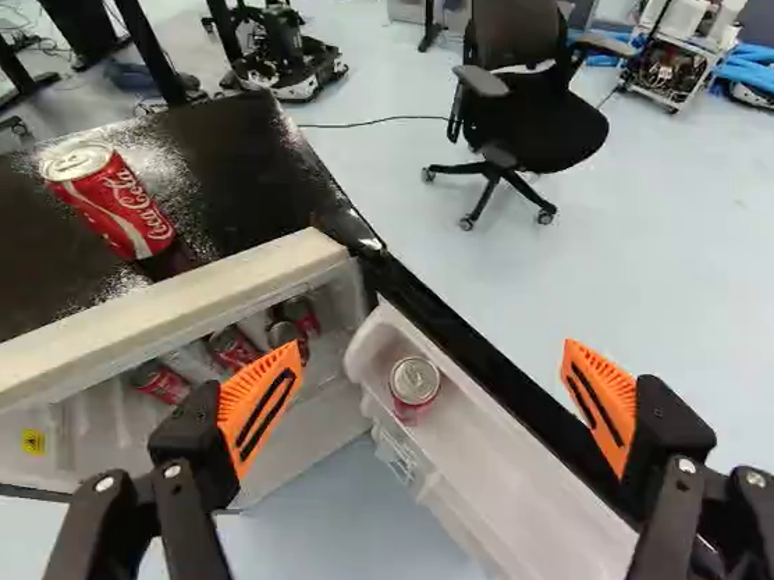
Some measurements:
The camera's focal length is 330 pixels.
Q: Jaw opening for the red-and-white metal can at (88, 174)? Round it.
A: ~2 inches
Q: What's the depth of the red-and-white metal can at (88, 174) in this frame? Round it.
A: ~10 inches
